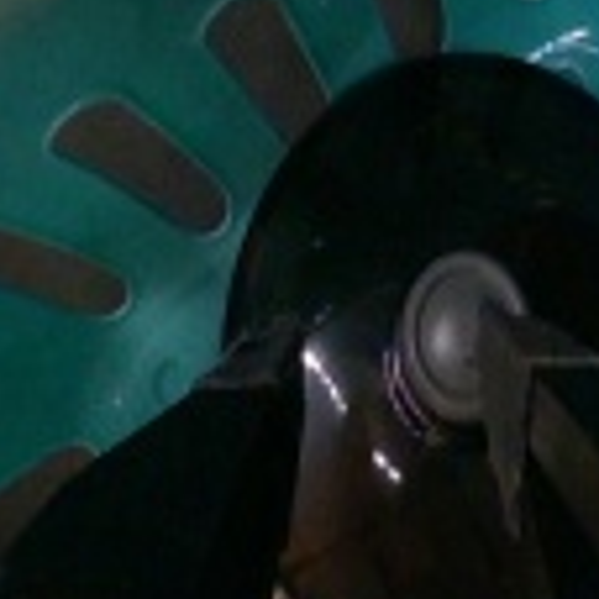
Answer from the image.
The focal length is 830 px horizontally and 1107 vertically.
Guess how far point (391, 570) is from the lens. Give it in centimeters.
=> about 18.0cm
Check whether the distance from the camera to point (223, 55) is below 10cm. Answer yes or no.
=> no
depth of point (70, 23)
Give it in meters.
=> about 0.141m
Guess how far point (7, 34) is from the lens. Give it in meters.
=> about 0.133m
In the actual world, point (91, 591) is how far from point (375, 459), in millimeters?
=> about 108mm
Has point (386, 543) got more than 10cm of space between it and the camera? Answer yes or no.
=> yes
